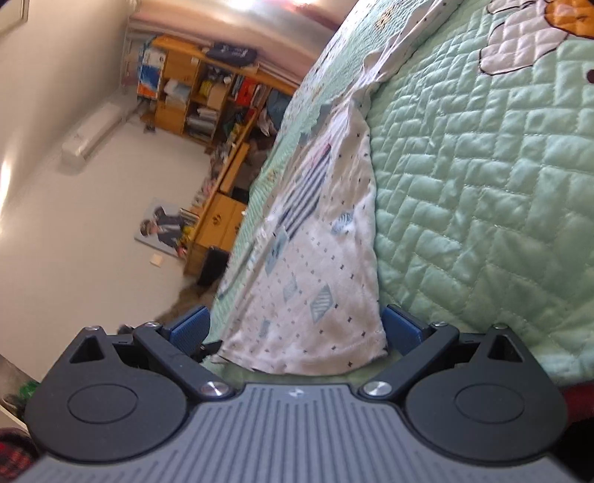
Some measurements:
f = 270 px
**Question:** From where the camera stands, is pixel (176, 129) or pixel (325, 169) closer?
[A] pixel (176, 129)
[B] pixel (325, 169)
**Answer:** B

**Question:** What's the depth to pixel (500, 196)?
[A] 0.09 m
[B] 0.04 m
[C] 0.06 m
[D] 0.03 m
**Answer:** A

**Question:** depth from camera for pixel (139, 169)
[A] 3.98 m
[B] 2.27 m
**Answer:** B

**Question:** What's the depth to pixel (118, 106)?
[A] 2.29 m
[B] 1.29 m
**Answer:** A

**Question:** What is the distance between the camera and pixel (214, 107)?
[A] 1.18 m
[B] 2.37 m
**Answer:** B

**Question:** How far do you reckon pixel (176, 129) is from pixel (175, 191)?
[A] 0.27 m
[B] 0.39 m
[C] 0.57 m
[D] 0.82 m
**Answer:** D

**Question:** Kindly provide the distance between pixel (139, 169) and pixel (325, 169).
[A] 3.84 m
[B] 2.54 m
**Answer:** B

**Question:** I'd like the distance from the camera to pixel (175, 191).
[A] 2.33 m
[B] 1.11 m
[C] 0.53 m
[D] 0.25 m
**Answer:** A

